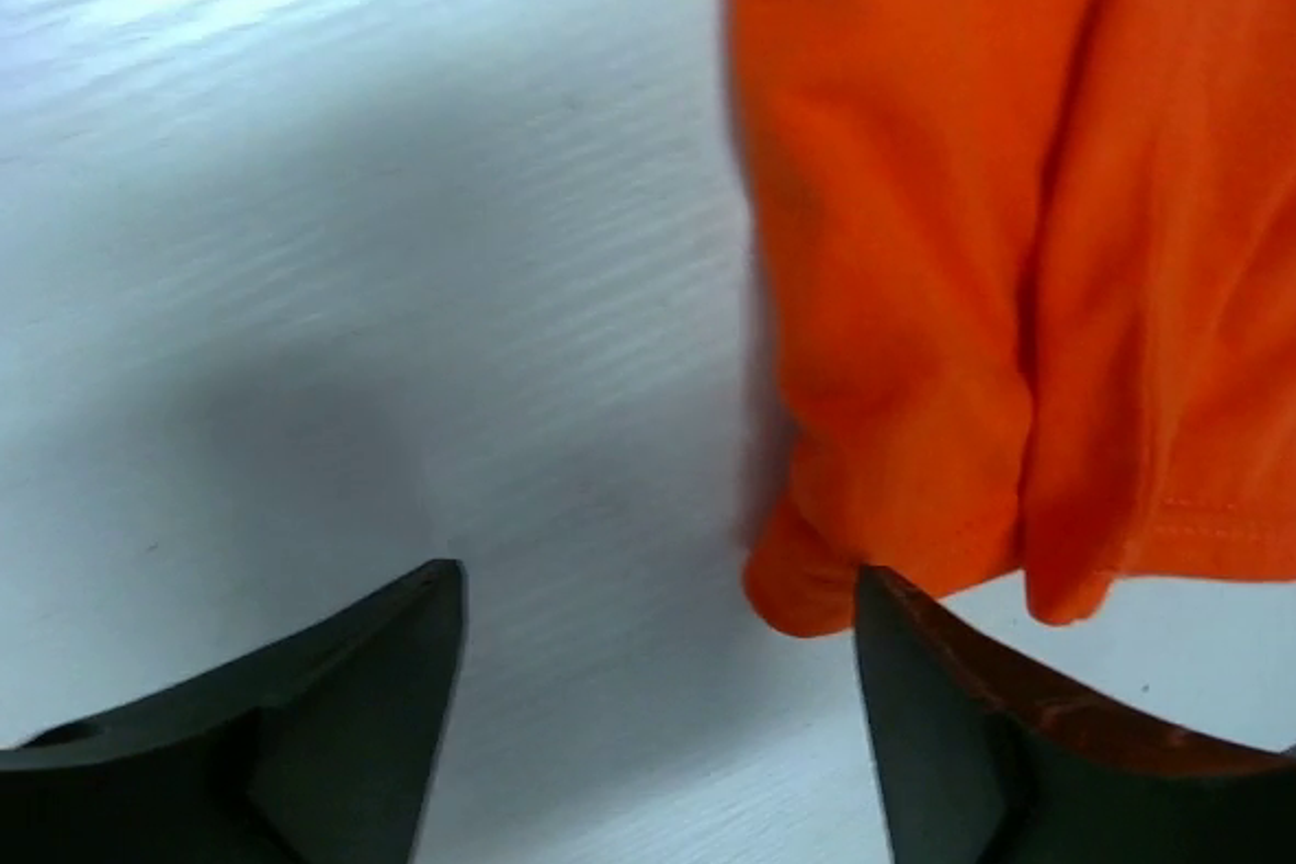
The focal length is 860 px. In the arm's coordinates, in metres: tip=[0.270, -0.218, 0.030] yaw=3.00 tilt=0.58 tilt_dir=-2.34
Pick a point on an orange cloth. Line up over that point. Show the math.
Orange cloth: pixel (1080, 194)
Spot straight below the gripper: (622, 534)
Offset right in the picture ~ 0.079 m
Offset up in the picture ~ 0.062 m
Picture right, in the arm's axes = (cos(yaw), sin(yaw)) = (cos(3.00), sin(3.00)) = (-0.990, 0.141)
Picture up, in the arm's axes = (-sin(yaw), cos(yaw)) = (-0.141, -0.990)
Move = offset right * picture right + offset up * picture up = 0.079 * (-0.990, 0.141) + 0.062 * (-0.141, -0.990) = (-0.087, -0.050) m
Target = tip + move = (0.270, -0.218) + (-0.087, -0.050) = (0.183, -0.268) m
Length of the move = sqrt((-0.087)**2 + (-0.050)**2) = 0.100 m
Lined up already (within 0.02 m)? 0.100 >= 0.02, so no
